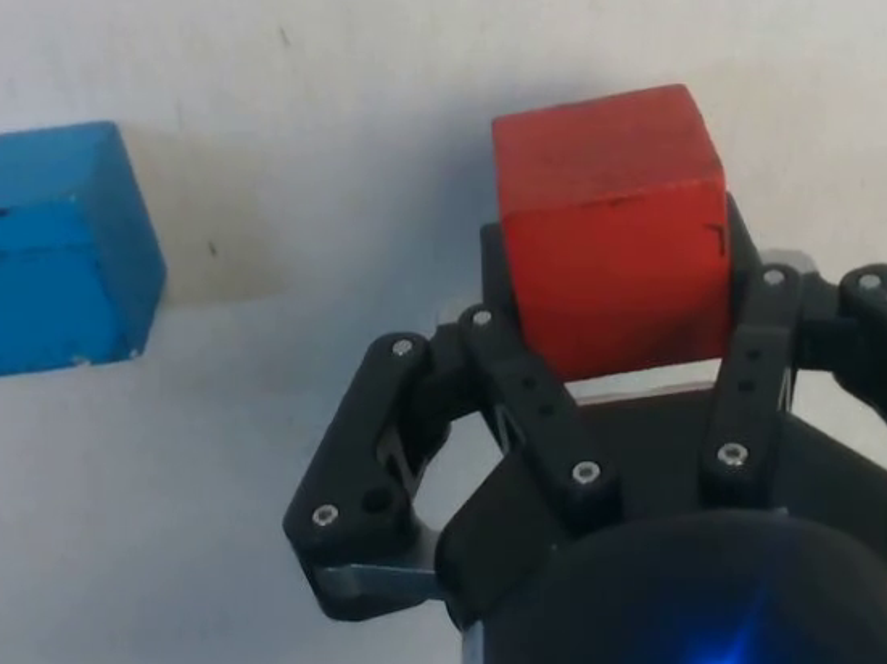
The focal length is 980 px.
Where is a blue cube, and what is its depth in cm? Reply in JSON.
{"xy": [50, 251], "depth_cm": 24.3}
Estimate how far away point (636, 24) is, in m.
0.28
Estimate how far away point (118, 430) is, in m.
0.34
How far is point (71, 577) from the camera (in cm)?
38.1
